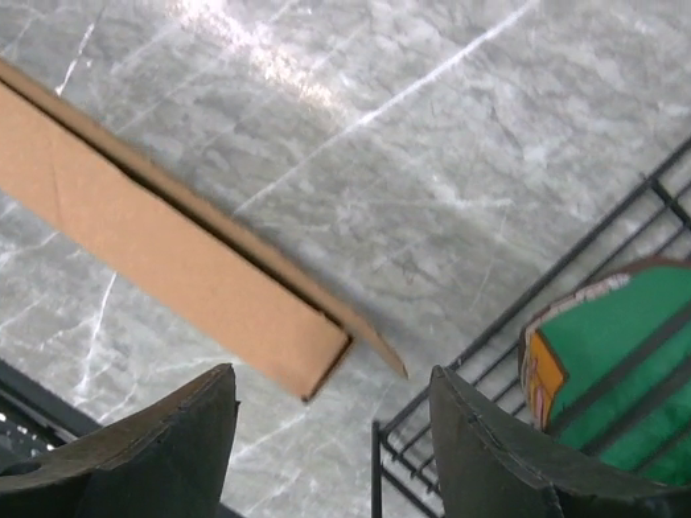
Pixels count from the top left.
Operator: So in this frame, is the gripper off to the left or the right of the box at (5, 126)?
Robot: right
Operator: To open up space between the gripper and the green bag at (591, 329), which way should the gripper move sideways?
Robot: left
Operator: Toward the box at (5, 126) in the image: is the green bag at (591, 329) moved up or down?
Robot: up
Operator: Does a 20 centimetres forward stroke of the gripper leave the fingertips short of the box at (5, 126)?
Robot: No
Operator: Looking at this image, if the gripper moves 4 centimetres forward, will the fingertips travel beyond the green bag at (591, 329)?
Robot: No
